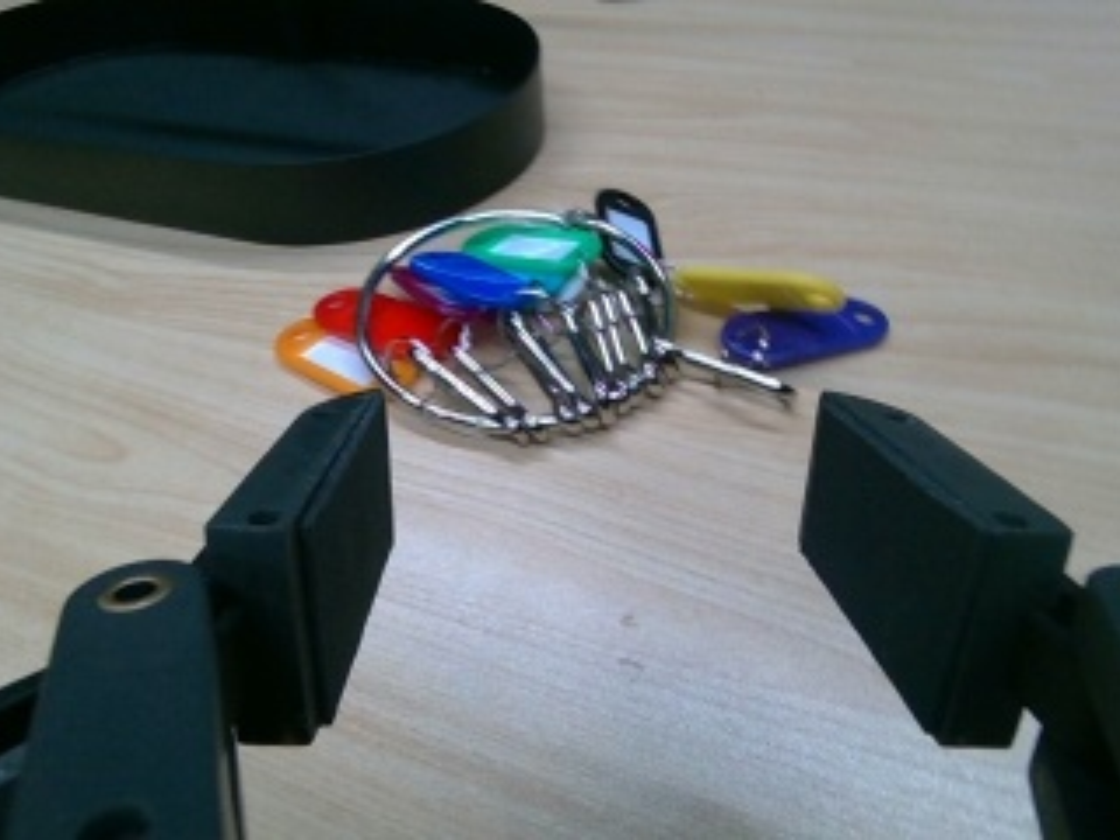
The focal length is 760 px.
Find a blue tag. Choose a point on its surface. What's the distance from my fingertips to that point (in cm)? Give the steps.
Where the fingertips would meet: pixel (597, 463), depth: about 11.2 cm
Blue tag: pixel (768, 341), depth: about 19.8 cm
Forward = object depth - fingertip depth = 19.8 - 11.2 = 8.6 cm
Right of the fingertips: about 5.1 cm
Down from the fingertips: about -2.7 cm
Total distance = sqrt(forward^2 + right^2 + down^2) = sqrt(8.6^2 + 5.1^2 + (-2.7)^2) = 10.4 cm
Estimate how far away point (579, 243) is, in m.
0.224
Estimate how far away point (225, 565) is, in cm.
6.9
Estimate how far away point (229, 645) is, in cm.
6.6
